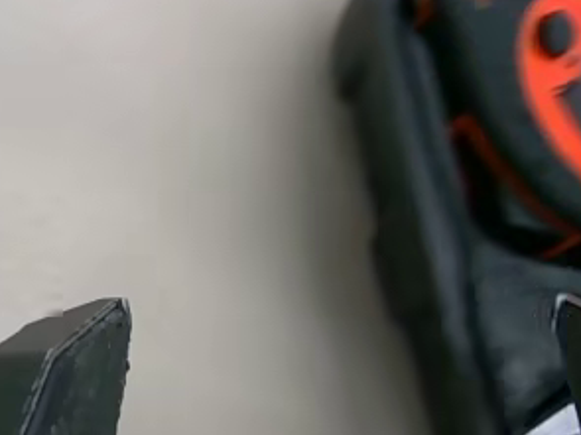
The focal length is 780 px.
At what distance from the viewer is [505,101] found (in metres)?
0.14

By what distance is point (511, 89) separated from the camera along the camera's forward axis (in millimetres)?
138

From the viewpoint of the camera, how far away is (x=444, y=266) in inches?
4.88

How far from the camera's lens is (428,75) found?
13.9 centimetres

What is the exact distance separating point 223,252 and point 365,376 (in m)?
0.03

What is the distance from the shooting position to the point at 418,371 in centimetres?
13.3

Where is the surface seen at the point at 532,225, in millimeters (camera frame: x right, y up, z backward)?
(42, -1, -135)

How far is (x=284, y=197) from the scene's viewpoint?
0.14 m

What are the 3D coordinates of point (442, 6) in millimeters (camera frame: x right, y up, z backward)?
(28, 38, -144)

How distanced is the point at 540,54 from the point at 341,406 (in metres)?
0.07

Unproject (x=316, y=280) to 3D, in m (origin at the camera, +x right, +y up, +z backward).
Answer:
(0.005, -0.011, -0.136)

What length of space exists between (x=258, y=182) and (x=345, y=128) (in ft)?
0.07

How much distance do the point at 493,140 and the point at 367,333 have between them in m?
0.04

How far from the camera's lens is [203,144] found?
0.14 m

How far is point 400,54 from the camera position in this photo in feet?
0.45

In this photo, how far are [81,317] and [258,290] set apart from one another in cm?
4.9

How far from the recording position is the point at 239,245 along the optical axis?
135mm
